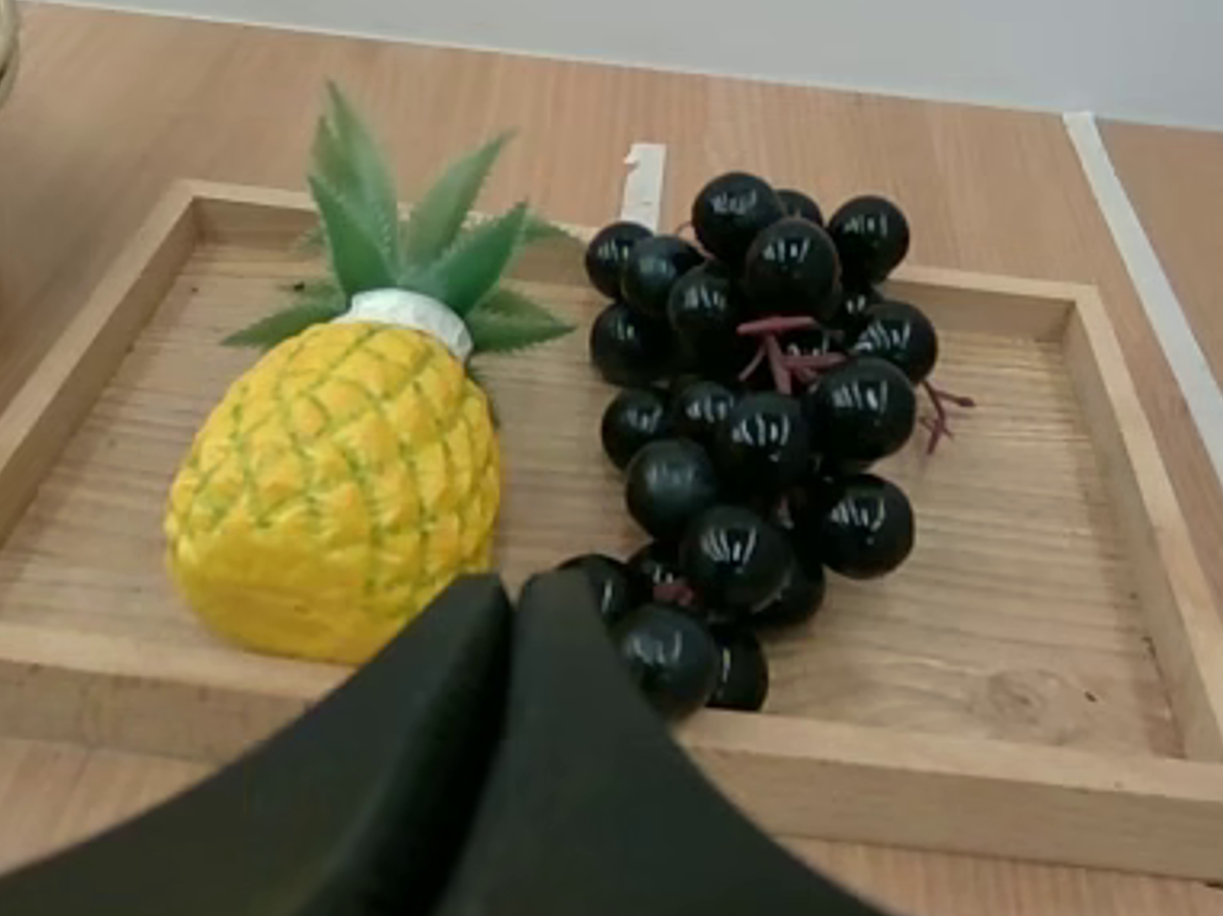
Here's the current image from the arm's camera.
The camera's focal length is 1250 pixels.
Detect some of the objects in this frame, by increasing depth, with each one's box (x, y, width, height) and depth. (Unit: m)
1. yellow toy pineapple: [166, 86, 404, 577]; 0.212 m
2. black grape bunch: [563, 173, 407, 544]; 0.275 m

